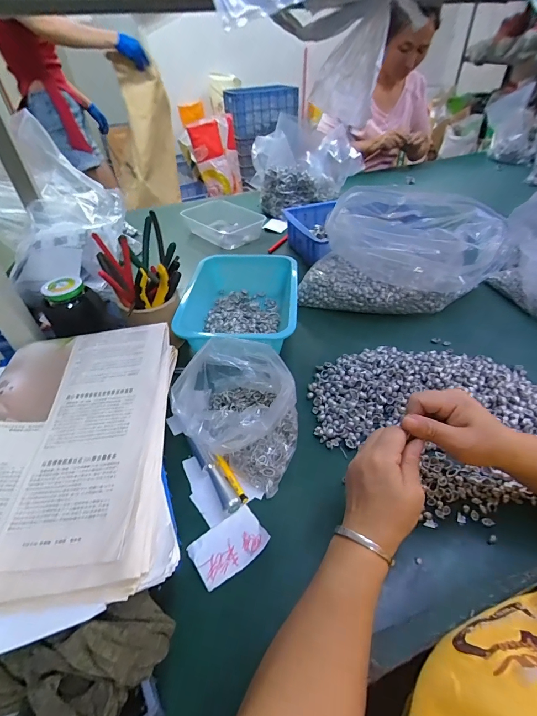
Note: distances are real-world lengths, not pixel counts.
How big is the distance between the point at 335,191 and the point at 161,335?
800mm

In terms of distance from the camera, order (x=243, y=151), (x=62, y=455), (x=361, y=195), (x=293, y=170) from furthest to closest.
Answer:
1. (x=243, y=151)
2. (x=293, y=170)
3. (x=361, y=195)
4. (x=62, y=455)

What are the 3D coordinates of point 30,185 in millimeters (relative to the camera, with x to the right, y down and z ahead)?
(-427, -309, 613)

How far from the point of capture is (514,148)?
104.2cm

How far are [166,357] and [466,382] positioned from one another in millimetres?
402

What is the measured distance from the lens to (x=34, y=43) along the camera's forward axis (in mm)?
1341

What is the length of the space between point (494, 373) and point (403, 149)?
0.926 m

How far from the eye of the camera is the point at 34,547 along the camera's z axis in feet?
0.893

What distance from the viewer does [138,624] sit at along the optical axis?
9.98 inches

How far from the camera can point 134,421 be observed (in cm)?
34.4

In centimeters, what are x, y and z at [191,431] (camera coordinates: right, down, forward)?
(-8.6, 8.3, 38.4)

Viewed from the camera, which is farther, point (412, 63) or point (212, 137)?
point (212, 137)

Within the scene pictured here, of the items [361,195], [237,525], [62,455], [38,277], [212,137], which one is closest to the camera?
[62,455]

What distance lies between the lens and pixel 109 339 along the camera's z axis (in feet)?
1.379

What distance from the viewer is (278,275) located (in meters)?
0.683

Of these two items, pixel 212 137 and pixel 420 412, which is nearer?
pixel 420 412

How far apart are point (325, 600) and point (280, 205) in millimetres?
889

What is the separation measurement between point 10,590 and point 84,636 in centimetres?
6.5

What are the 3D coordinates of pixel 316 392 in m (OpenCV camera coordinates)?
(0.070, 0.051, 0.502)

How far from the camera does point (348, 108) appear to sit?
1.249 ft

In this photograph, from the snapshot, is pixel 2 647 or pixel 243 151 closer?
pixel 2 647

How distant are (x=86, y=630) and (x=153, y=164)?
1.704m

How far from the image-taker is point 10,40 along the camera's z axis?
1.304m
